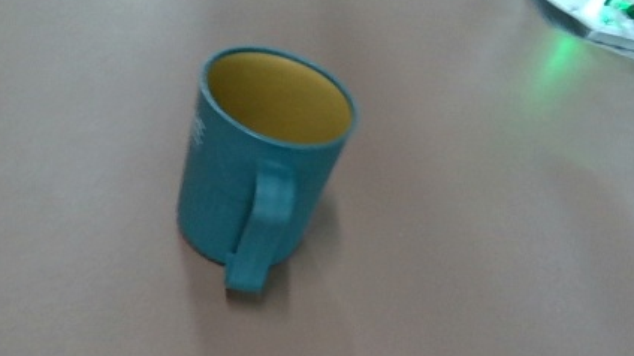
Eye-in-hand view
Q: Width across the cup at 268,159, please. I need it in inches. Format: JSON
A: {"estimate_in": 2.8}
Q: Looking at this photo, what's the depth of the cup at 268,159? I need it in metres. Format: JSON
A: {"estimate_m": 0.267}
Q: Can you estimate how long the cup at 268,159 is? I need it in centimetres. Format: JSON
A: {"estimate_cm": 11.8}
